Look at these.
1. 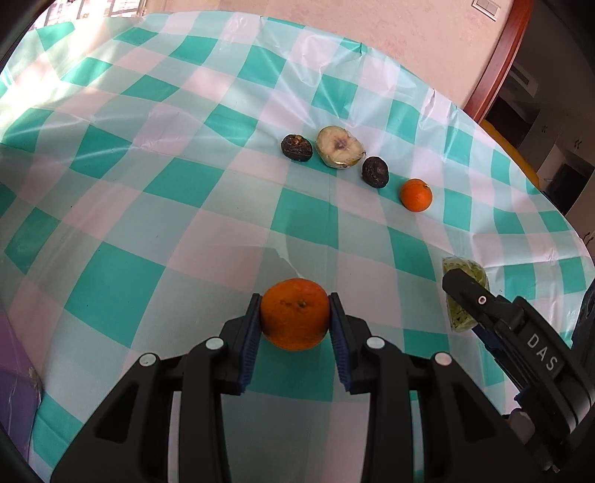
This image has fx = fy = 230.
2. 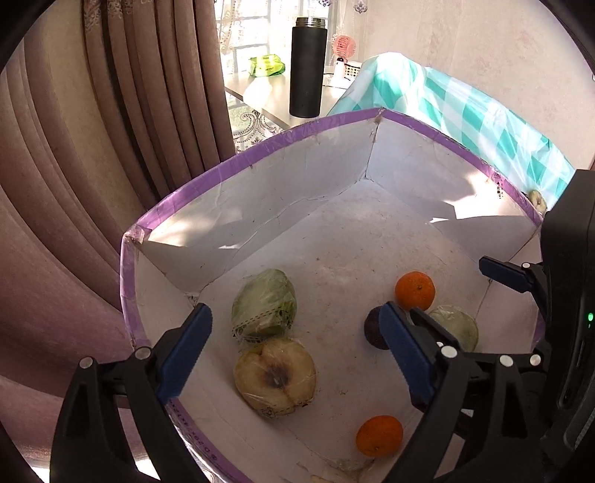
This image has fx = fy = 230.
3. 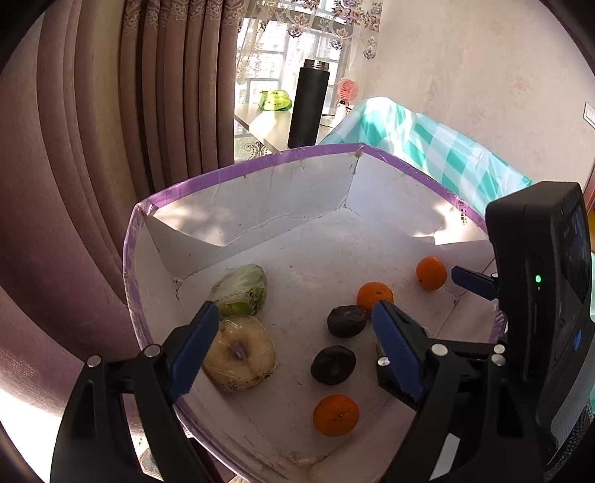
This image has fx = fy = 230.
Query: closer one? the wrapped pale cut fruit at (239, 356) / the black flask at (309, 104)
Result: The wrapped pale cut fruit
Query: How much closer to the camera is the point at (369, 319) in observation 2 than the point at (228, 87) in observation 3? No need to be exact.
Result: 15 in
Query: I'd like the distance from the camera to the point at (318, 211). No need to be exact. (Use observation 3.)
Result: 14 in
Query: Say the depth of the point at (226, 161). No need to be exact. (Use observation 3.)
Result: 30 in
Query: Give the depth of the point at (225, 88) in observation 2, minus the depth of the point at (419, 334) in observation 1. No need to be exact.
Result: 16 in
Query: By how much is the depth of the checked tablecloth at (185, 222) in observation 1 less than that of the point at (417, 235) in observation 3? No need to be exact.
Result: 6 in
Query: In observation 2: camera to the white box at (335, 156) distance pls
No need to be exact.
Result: 10 in
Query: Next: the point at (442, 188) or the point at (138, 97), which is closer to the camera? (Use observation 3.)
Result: The point at (442, 188)
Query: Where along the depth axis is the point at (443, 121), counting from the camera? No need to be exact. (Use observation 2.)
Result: 14 in
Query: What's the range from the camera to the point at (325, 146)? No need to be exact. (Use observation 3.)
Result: 11 in
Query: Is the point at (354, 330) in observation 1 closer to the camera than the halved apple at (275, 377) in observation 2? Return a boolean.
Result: True
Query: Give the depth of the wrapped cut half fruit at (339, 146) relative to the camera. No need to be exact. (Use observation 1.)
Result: 10 in
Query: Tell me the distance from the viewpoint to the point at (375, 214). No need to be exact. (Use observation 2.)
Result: 11 in
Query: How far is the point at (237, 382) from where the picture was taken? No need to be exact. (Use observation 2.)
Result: 6 in
